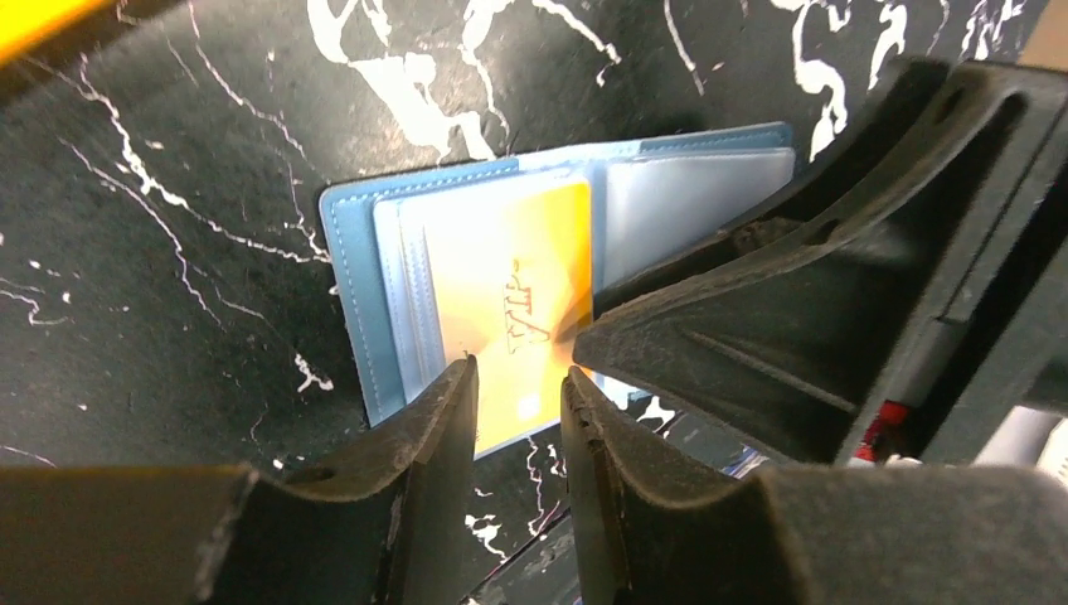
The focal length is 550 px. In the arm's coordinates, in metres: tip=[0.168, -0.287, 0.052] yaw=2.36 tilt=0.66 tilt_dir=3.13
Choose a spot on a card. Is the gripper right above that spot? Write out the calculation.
Card: pixel (509, 251)
Going straight down, the gripper lands at: (475, 334)
Error right in the picture ≈ 0.012 m
Error up in the picture ≈ 0.025 m
Picture right, in the arm's axes = (cos(yaw), sin(yaw)) = (cos(2.36), sin(2.36)) = (-0.710, 0.704)
Picture up, in the arm's axes = (-sin(yaw), cos(yaw)) = (-0.704, -0.710)
Move = error right * picture right + error up * picture up = 0.012 * (-0.710, 0.704) + 0.025 * (-0.704, -0.710) = (-0.026, -0.009) m
New position = tip + move = (0.168, -0.287) + (-0.026, -0.009) = (0.142, -0.296) m
Distance to move = sqrt((-0.026)^2 + (-0.009)^2) = 0.028 m
Lined up (within 0.02 m)? 0.028 >= 0.02, so no
